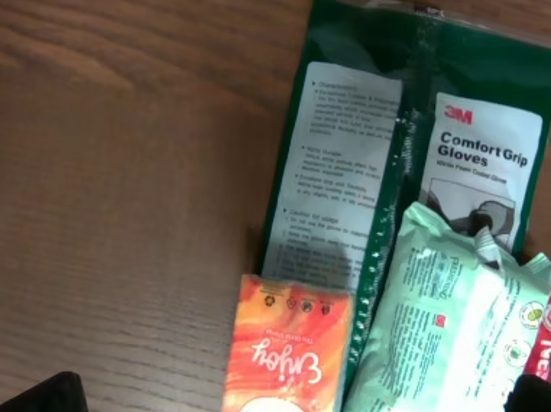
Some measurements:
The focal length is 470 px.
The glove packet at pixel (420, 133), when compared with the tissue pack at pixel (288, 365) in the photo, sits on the right.
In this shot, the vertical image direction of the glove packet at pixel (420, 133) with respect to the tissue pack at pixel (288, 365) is up.
